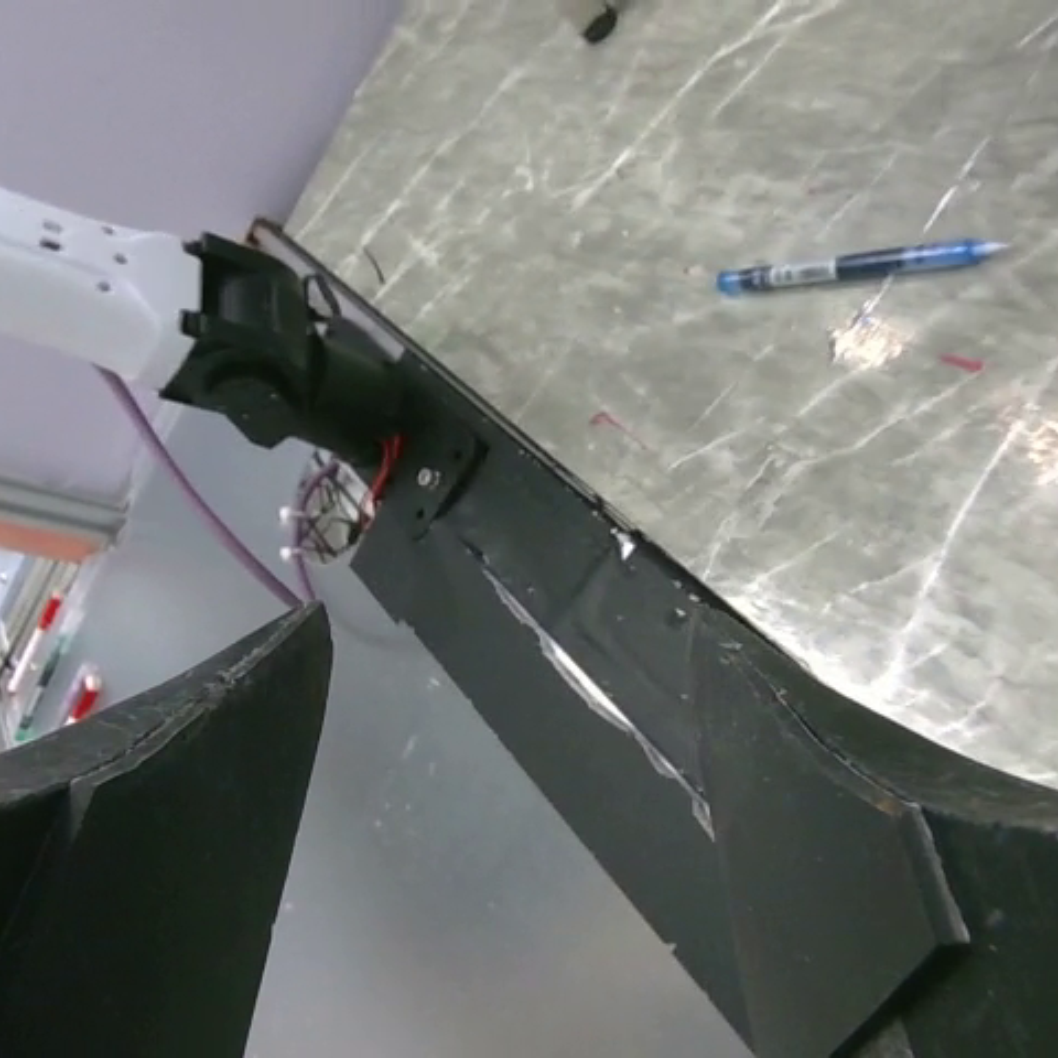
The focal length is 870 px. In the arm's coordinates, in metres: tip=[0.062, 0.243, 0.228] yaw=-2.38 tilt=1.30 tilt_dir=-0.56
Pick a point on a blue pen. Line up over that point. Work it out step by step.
Blue pen: at (937, 254)
Spot straight below the gripper: (937, 730)
Offset right in the image ≈ 0.028 m
Offset up in the image ≈ 0.178 m
Image right, in the arm's axes = (cos(yaw), sin(yaw)) = (cos(-2.38), sin(-2.38)) = (-0.724, -0.690)
Image up, in the arm's axes = (-sin(yaw), cos(yaw)) = (0.690, -0.724)
Move = offset right · image right + offset up · image up = 0.028 · (-0.724, -0.690) + 0.178 · (0.690, -0.724) = (0.103, -0.148) m
New position = tip + move = (0.062, 0.243) + (0.103, -0.148) = (0.165, 0.095) m
Length of the move = √(0.103² + (-0.148)²) = 0.180 m
Already lined up (within 0.02 m)? 0.180 ≥ 0.02, so no
